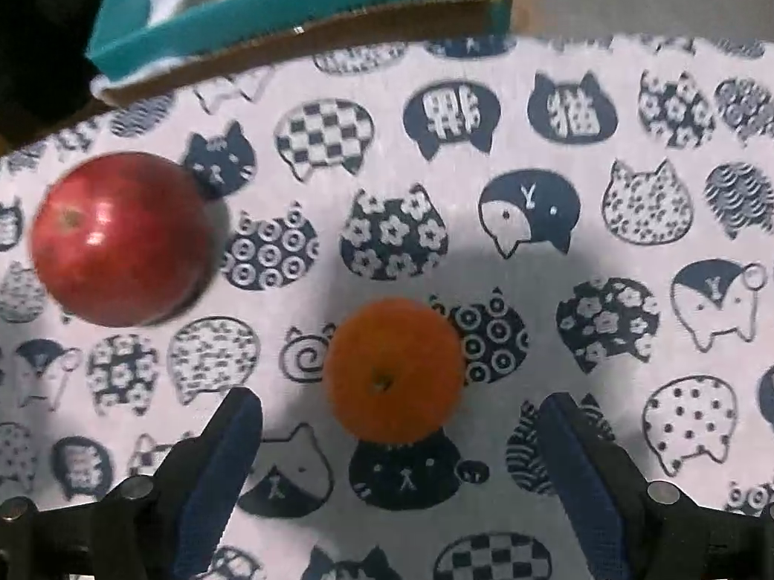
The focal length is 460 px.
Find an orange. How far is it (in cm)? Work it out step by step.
Position in the image: (396, 358)
Edge pixels: (377, 301), (413, 443)
Span in pixels = sqrt((413 - 377)^2 + (443 - 301)^2) = 146 px
True span ≈ 4.3 cm
Depth = focal length * true span / span in pixels = 460 * 4.3 / 146 = 13.5 cm
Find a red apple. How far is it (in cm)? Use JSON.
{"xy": [123, 231], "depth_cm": 13.2}
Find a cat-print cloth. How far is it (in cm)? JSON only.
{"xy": [681, 234], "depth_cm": 15.8}
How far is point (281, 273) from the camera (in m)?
0.177
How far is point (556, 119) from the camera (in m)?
0.168
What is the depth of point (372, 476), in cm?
15.2
